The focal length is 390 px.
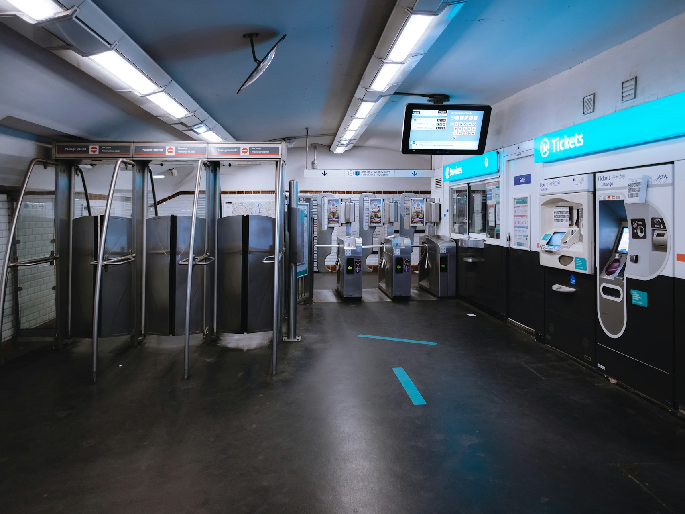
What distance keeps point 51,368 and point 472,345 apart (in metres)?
4.68

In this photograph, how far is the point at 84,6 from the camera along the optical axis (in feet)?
7.53

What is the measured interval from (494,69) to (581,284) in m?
2.59

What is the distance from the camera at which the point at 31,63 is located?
9.54 ft

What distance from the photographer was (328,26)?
11.5 feet

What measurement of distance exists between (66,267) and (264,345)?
98.3 inches

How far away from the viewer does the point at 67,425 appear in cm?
286

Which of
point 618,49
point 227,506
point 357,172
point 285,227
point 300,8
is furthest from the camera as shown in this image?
point 357,172

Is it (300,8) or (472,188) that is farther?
(472,188)

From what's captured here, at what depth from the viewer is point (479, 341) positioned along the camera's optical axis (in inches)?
196

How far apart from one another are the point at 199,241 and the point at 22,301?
208 centimetres

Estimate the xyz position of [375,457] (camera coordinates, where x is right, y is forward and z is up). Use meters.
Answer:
(0.21, 2.59, -1.32)

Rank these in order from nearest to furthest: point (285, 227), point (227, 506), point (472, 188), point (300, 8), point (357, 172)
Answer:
point (227, 506) → point (300, 8) → point (285, 227) → point (472, 188) → point (357, 172)

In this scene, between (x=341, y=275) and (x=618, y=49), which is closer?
(x=618, y=49)

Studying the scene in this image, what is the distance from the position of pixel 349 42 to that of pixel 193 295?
3331 mm

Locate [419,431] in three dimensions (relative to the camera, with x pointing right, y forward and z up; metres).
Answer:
(0.56, 2.90, -1.29)

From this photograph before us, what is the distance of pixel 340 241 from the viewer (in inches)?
380

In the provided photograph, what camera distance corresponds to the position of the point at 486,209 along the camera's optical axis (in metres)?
6.53

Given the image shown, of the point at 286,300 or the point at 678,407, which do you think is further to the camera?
the point at 286,300

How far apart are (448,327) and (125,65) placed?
485 cm

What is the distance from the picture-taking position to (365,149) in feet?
35.1

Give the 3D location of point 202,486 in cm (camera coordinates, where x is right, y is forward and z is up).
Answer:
(-83, 227, -135)

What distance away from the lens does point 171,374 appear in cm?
382
